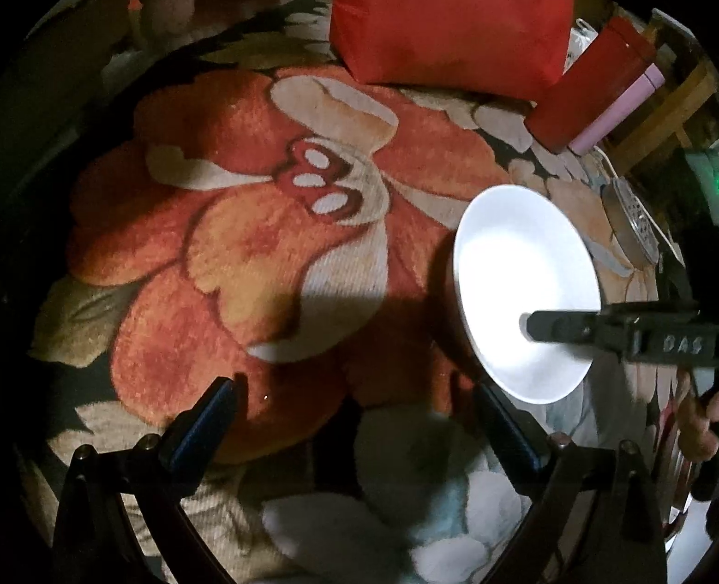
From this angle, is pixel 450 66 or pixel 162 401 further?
pixel 450 66

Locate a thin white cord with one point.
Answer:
[656, 227]

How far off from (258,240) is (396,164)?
0.106 m

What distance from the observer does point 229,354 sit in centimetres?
12.1

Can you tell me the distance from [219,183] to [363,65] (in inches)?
6.52

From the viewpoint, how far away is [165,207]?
0.435 feet

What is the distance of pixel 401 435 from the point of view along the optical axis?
12.8 centimetres

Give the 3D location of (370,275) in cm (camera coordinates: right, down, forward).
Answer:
(0.6, -0.9, 15.0)

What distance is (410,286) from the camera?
6.07 inches

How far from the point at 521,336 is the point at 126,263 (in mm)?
234

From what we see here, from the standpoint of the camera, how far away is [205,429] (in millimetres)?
78

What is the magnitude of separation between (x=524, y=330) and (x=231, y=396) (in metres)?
0.163

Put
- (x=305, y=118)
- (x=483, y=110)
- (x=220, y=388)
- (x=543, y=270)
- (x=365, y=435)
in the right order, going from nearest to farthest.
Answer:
(x=220, y=388) → (x=365, y=435) → (x=543, y=270) → (x=305, y=118) → (x=483, y=110)

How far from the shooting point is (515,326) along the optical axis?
0.153 metres

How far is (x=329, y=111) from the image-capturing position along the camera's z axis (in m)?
0.185

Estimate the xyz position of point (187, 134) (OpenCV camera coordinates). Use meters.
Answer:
(-0.120, -0.112, 0.151)

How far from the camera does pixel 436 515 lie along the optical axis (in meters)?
0.116
